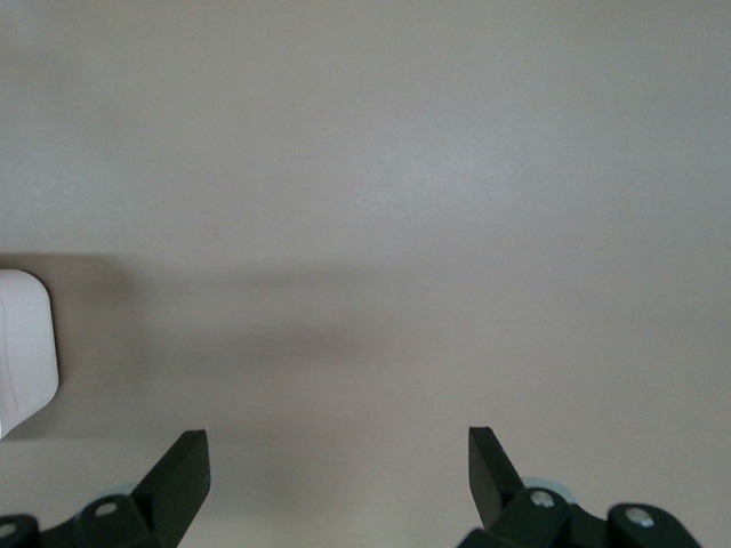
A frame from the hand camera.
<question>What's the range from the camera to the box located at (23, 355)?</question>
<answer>It's about 524 mm away.</answer>
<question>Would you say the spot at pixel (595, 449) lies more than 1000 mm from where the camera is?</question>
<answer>nope</answer>
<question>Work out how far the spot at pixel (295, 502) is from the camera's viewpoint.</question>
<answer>636 mm, roughly.</answer>
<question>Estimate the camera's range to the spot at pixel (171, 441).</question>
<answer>Estimated at 624 mm.</answer>
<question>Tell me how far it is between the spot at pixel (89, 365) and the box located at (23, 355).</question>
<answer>I'd say 95 mm.</answer>
